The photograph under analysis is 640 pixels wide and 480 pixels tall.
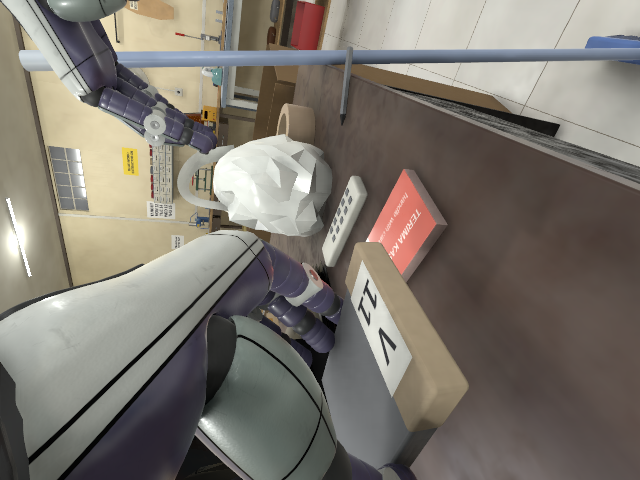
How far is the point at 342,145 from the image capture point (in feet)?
1.538

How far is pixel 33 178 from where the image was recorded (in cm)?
447.5

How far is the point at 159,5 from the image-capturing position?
13.270 ft

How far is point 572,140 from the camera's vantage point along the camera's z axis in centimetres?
91.0

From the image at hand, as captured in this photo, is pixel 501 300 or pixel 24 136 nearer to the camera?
pixel 501 300

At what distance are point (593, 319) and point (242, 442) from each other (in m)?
0.165

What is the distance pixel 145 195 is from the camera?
5.349 meters

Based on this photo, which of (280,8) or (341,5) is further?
(280,8)

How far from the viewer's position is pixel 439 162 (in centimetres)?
27.0

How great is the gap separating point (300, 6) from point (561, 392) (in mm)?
3003

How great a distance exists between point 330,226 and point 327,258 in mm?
58

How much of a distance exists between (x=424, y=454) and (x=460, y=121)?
256 millimetres

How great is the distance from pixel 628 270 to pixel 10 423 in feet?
0.655

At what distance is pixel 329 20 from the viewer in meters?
2.932

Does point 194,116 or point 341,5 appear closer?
point 341,5

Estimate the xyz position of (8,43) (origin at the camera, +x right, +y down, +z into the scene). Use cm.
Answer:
(-342.9, -216.3, 376.9)

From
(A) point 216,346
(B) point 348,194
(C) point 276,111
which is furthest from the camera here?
(C) point 276,111

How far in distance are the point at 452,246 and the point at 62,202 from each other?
631.7cm

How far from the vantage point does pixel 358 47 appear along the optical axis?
230.6 cm

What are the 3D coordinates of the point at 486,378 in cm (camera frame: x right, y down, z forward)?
(10.4, 8.7, 21.4)

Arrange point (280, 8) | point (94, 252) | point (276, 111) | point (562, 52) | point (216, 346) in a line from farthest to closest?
point (94, 252), point (280, 8), point (276, 111), point (562, 52), point (216, 346)

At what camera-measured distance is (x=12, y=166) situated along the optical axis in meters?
3.980

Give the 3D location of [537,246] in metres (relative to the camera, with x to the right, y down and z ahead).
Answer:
(0.118, 0.004, 0.187)
